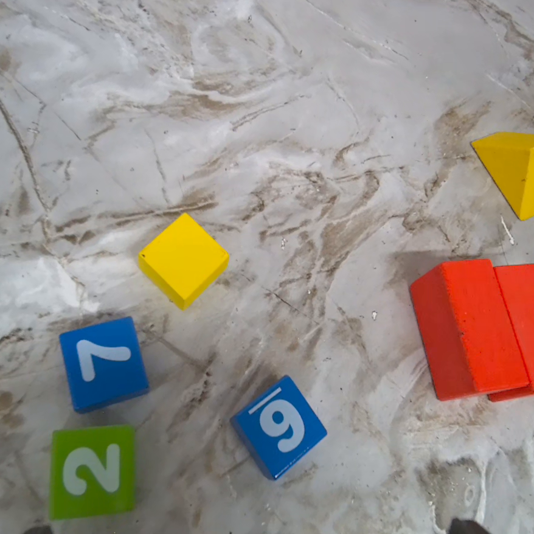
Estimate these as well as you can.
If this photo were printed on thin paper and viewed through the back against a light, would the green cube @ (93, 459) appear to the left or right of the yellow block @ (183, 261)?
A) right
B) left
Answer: A) right
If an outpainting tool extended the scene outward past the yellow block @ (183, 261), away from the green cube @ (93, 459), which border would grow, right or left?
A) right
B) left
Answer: A) right
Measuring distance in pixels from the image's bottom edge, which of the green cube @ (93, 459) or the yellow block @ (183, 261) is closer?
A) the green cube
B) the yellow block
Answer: A) the green cube
